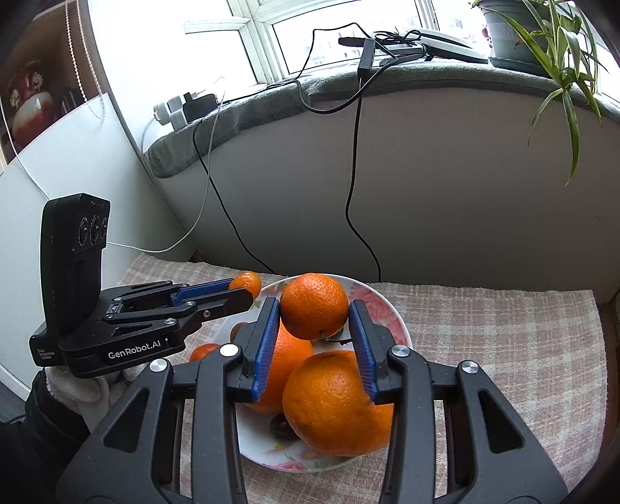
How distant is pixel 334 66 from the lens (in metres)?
0.790

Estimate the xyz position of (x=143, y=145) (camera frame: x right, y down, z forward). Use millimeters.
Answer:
(-400, -236, 430)

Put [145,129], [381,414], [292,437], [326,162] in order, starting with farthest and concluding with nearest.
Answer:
1. [145,129]
2. [326,162]
3. [292,437]
4. [381,414]

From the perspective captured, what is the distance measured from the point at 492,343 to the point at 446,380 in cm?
15.0

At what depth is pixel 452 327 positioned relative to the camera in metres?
0.181

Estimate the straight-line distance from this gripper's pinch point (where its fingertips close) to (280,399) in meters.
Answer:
0.070

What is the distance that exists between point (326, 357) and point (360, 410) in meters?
0.036

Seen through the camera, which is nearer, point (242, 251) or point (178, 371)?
point (178, 371)

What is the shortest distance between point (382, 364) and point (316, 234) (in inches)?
13.04

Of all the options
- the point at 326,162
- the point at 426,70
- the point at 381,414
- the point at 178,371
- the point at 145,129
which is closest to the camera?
the point at 178,371

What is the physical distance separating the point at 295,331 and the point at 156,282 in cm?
15.4

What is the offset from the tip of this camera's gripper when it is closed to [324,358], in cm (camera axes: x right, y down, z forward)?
(0.6, 2.4, -1.1)

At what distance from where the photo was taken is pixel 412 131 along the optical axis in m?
0.235

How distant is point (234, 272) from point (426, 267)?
0.303 metres

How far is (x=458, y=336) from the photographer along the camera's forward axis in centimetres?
17.2

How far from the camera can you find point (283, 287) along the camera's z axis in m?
0.235

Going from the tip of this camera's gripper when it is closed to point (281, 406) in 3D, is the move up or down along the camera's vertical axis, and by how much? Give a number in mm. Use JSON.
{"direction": "down", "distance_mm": 75}

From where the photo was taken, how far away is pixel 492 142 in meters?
0.199

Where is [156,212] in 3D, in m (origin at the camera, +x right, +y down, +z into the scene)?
(-0.395, -0.083, 0.512)

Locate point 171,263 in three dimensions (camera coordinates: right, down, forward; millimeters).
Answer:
(-258, 35, 386)

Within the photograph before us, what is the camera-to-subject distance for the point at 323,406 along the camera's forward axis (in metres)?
0.092

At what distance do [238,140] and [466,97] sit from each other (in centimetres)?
31.0

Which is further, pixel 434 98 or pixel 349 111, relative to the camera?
pixel 349 111

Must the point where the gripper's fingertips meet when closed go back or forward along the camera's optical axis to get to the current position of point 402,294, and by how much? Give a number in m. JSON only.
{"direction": "forward", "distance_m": 0.097}

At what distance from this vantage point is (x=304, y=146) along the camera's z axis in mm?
298

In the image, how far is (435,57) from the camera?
0.314 metres

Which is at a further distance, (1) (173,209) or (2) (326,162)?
(1) (173,209)
